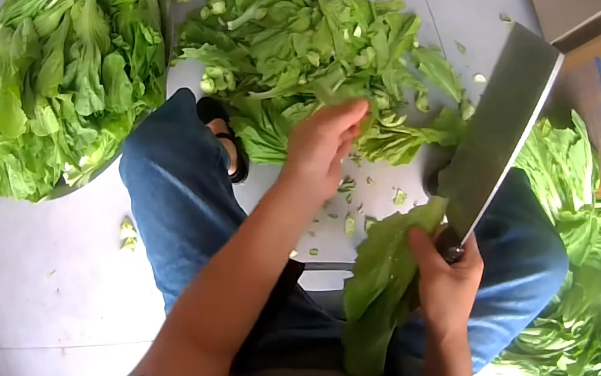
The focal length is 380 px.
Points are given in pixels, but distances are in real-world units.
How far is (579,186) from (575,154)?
0.264 ft

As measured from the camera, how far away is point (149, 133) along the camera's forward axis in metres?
0.481

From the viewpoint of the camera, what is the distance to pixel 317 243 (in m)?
0.907

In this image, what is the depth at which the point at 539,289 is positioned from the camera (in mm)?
472

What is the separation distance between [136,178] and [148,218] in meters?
0.054

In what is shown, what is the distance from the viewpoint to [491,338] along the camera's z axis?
0.466m

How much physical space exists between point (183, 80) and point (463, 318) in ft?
2.794

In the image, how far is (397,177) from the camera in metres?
0.891

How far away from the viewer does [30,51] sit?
0.530 meters

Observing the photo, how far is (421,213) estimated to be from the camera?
35.6 centimetres

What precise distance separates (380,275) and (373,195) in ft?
1.785

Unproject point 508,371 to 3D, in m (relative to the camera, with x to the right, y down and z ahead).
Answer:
(0.573, 0.486, 0.826)

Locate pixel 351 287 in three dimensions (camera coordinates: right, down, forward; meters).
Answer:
(0.053, 0.101, 0.376)

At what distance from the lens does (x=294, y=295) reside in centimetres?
51.2

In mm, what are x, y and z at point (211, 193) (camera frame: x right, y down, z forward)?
(-114, 7, 478)

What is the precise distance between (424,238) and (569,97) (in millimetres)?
825

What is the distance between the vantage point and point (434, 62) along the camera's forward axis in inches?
35.18

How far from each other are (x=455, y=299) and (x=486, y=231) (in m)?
0.318
